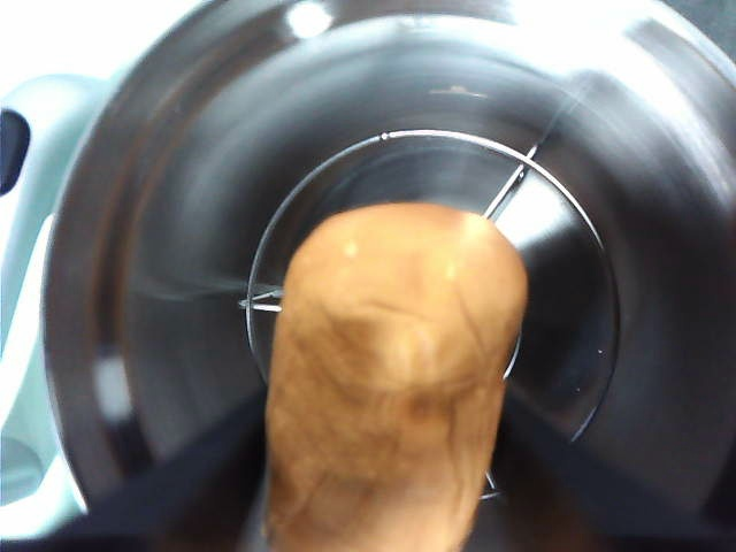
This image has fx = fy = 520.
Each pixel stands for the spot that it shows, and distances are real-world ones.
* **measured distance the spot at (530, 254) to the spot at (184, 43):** 11cm
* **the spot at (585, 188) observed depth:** 14cm
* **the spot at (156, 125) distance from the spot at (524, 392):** 12cm
